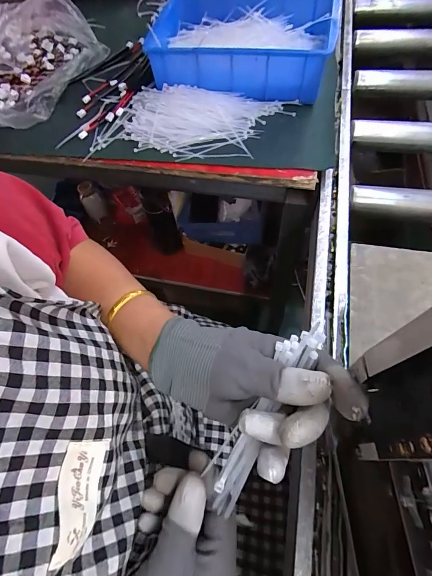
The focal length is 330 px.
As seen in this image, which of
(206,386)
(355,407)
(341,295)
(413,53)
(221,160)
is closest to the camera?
(355,407)

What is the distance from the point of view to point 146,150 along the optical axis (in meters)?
0.508

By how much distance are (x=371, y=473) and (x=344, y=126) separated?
1.612ft

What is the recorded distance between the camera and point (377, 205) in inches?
19.55

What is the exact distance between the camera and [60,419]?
21.9 centimetres

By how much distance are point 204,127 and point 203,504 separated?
0.475 m

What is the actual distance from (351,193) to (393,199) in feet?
0.191

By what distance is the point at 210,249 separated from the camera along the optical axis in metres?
0.848

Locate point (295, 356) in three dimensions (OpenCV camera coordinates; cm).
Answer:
(5.8, 4.8, 25.4)

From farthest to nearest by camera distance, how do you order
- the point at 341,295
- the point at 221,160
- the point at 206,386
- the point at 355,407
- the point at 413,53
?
the point at 413,53 → the point at 221,160 → the point at 341,295 → the point at 206,386 → the point at 355,407

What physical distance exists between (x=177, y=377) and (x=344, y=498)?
0.621 feet

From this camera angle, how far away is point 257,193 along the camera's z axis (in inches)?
19.89

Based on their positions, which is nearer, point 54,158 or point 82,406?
point 82,406

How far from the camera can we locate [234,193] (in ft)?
1.683

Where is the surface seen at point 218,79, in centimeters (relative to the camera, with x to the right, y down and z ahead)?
(0.5, -33.6, 50.5)

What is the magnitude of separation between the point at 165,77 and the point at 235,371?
51.0cm

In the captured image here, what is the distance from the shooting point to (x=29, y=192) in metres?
0.299

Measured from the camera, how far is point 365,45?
0.681 meters

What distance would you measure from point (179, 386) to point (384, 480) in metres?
0.190

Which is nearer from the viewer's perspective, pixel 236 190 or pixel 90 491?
pixel 90 491

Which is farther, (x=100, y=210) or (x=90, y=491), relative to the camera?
(x=100, y=210)

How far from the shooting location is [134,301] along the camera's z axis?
0.312 metres

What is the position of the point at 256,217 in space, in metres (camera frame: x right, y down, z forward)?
(0.096, -0.177, 0.801)
